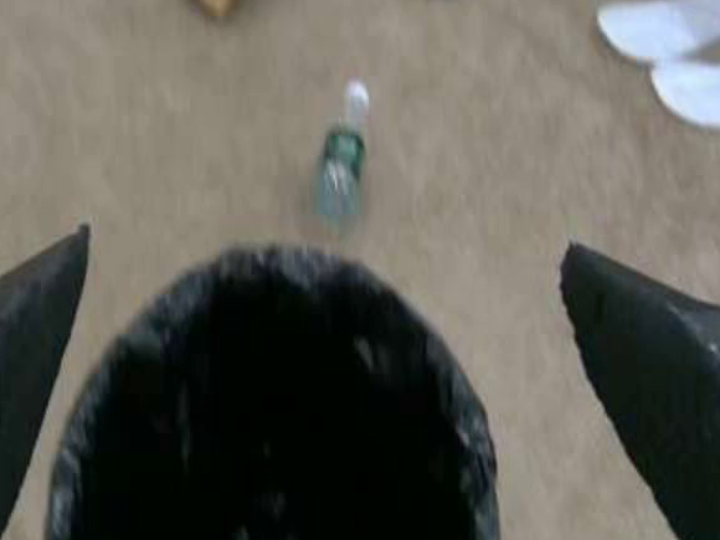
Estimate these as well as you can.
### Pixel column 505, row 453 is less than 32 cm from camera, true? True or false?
false

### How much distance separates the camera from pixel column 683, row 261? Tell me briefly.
Somewhere near 83.0 cm.

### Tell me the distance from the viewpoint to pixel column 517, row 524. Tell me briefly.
Depth: 63.1 cm.

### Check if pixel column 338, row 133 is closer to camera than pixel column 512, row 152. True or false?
true

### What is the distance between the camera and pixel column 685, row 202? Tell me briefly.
About 87.9 cm from the camera.

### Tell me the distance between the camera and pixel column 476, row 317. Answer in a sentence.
The camera is 73.5 cm from pixel column 476, row 317.

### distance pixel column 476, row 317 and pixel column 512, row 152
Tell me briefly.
Estimated: 22.6 cm.

